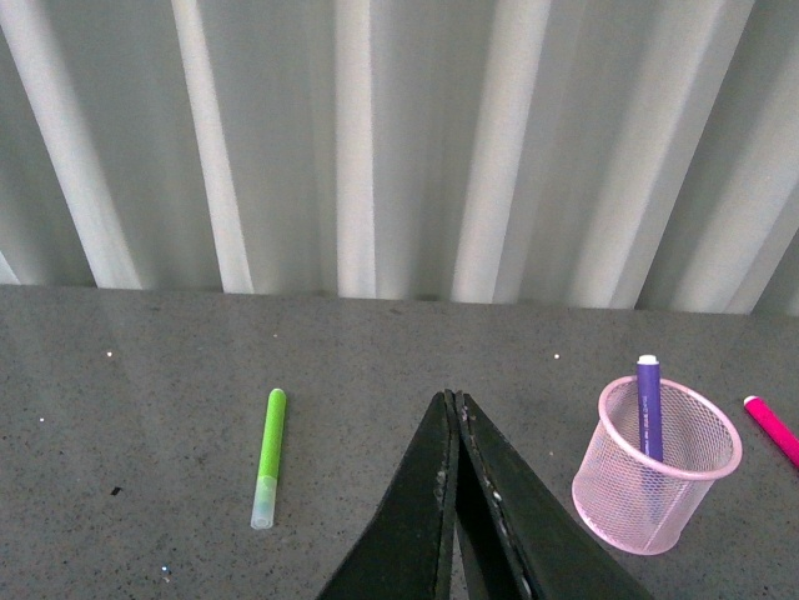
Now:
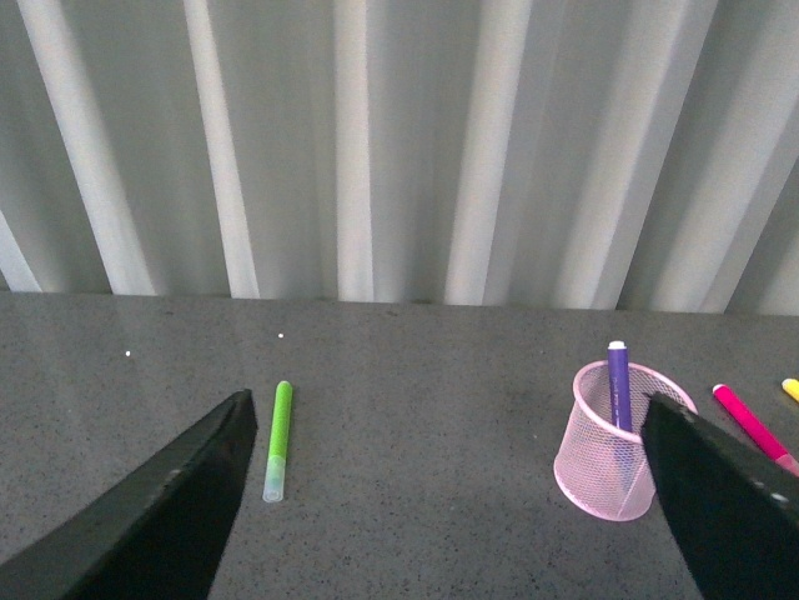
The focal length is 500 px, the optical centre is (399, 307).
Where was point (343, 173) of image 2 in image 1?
[344, 159]
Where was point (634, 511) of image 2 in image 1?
[663, 545]
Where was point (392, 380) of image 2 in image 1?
[395, 387]
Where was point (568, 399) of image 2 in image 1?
[587, 412]
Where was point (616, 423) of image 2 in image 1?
[645, 448]
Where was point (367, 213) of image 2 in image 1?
[370, 203]
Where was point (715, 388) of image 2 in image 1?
[747, 400]
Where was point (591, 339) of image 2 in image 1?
[609, 342]
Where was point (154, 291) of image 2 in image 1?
[140, 285]
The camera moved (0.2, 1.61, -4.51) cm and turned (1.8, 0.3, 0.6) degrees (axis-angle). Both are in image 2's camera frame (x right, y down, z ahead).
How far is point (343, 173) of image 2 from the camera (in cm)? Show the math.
In image 1: (344, 159)
Lens distortion: small
Corrected for the turn = (344, 159) rotated by (-1.8, -0.3, -0.6) degrees = (340, 176)
Shift in x = 340 − 343 = -3 px, too small to triangulate
Depth ≈ 58.0 cm
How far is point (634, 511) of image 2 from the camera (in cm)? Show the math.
In image 1: (663, 545)
Lens distortion: small
Corrected for the turn = (663, 545) rotated by (-1.8, -0.3, -0.6) degrees = (666, 561)
Shift in y = 561 − 511 = 50 px
Pixels from centre = 561 − 307 = 254 px
Depth = (focal length × move down − pixels from centre × move ahead) / shift = (500 × 1.61 − 254 × (-4.51)) / 50 = (805 − (-1145.54)) / 50 = 1950.54 / 50 = 39.0 cm
